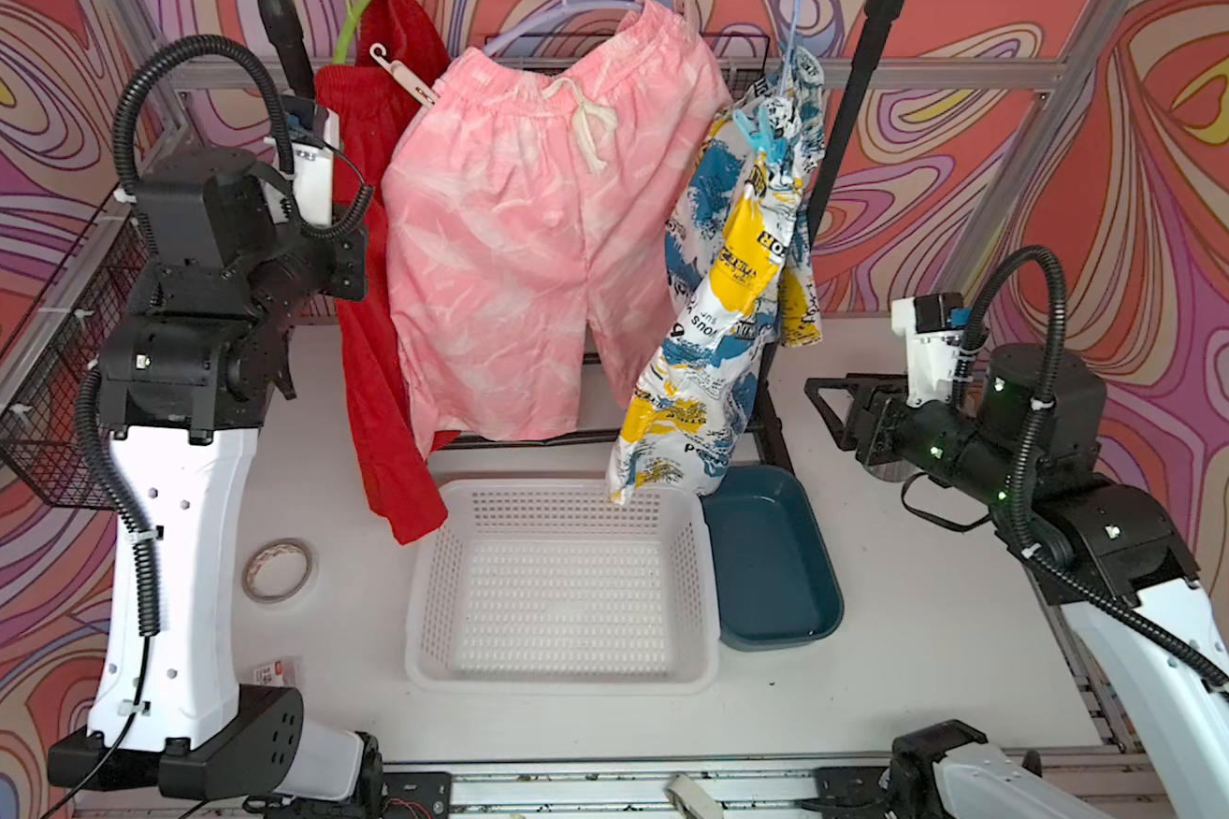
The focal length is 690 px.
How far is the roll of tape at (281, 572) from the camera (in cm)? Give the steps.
Endpoints: (256, 596), (306, 547)
Physical size: about 8.8 cm
Size in pixels = sqrt((306 - 256)^2 + (596 - 547)^2) = 70 px
Distance = focal length * physical size / size in pixels = 690 * 8.8 / 70 = 86.7 cm
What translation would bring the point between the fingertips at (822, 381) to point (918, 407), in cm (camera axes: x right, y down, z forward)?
4.3, 2.1, -9.9
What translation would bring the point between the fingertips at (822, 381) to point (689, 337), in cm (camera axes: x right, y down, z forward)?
-13.5, -4.0, -4.2
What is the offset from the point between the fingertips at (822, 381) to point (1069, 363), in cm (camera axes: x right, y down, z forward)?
9.8, -1.2, -19.5
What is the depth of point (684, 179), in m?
0.79
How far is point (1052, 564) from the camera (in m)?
0.44
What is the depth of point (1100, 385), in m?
0.44
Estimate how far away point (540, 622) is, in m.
0.88
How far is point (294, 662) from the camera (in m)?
0.84
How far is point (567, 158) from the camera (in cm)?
70.5
